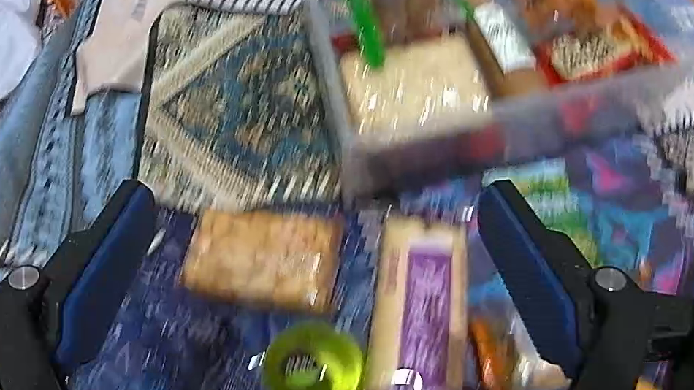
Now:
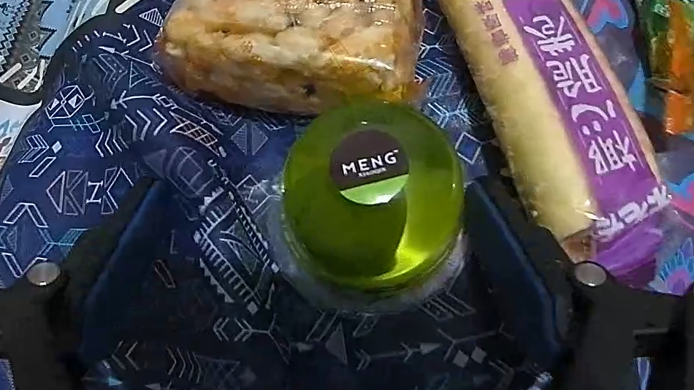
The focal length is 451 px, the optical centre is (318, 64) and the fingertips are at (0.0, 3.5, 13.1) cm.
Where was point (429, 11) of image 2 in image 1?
[352, 236]
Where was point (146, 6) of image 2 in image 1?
[166, 243]
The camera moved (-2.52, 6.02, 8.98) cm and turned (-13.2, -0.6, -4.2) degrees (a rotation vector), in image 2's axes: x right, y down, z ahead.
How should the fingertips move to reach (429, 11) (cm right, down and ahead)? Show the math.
Match in image 1: (352, 236)
Lens distortion: too large to triangulate
Depth by eye ~ 15.9 cm
Right of the camera = (x - centre x) * depth / focal length = (429 - 318) * 15.9 / 451 = 3.9 cm
Down from the camera = (y - centre y) * depth / focal length = (11 - 64) * 15.9 / 451 = -1.9 cm
Offset = (right, down, depth) - fingertips = (3.9, -1.9, 15.9) - (0.0, 3.5, 13.1) = (3.9, -5.4, 2.8) cm
Would closing now pinch that exact spot? no
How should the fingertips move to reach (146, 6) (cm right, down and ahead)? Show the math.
Match in image 1: (166, 243)
Lens distortion: too large to triangulate
Depth by eye ~ 15.4 cm
Right of the camera ~ -6.3 cm
Down from the camera ~ -2.1 cm
Offset = (right, down, depth) - fingertips = (-6.3, -2.1, 15.4) - (0.0, 3.5, 13.1) = (-6.3, -5.6, 2.3) cm
Would closing now pinch that exact spot? no
